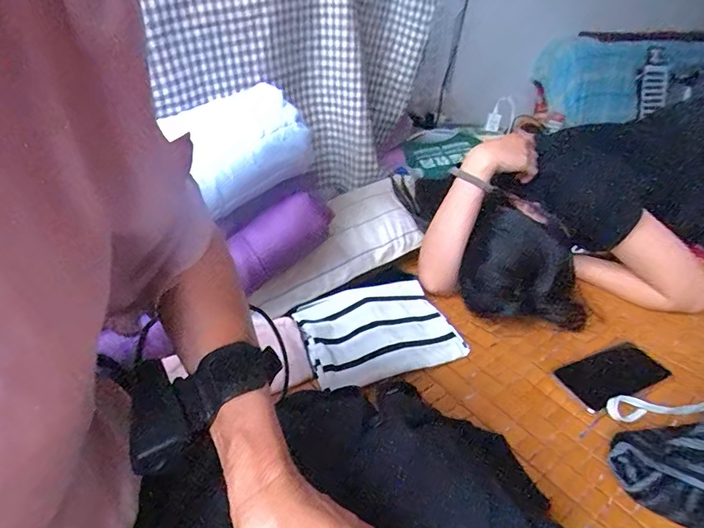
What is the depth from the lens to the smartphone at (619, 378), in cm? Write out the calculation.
Opposite edges: (553, 372), (671, 374)
Physical size parallel to the image plane: about 16.5 cm
Size in the image = sqrt((671 - 553)^2 + (374 - 372)^2) = 118 px
Focal length: about 440 px
Depth = focal length * physical size / size in the image = 440 * 16.5 / 118 = 61.5 cm
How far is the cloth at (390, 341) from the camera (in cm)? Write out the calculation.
Opposite edges: (307, 352), (445, 316)
Physical size parallel to the image plane: about 21.0 cm
Size in the image = sqrt((445 - 307)^2 + (352 - 316)^2) = 143 px
Depth = focal length * physical size / size in the image = 440 * 21.0 / 143 = 64.6 cm
